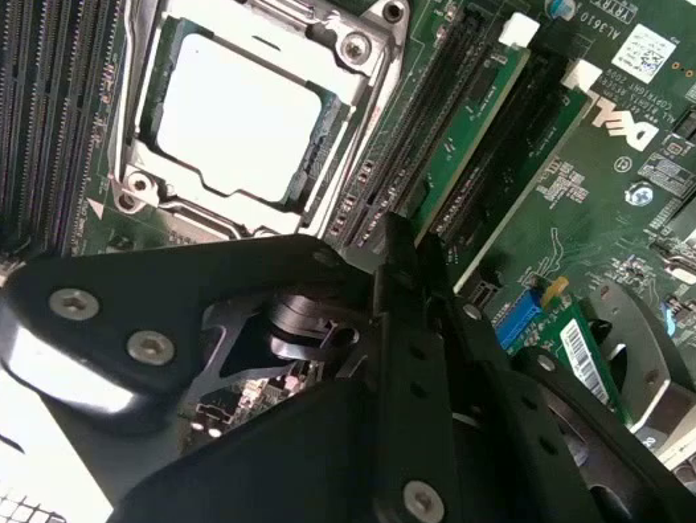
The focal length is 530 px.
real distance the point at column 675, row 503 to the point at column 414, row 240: 91 millimeters
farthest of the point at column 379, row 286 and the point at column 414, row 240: the point at column 414, row 240
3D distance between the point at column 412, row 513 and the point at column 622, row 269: 145 millimeters
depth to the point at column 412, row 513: 62 millimeters
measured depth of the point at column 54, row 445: 71 millimeters
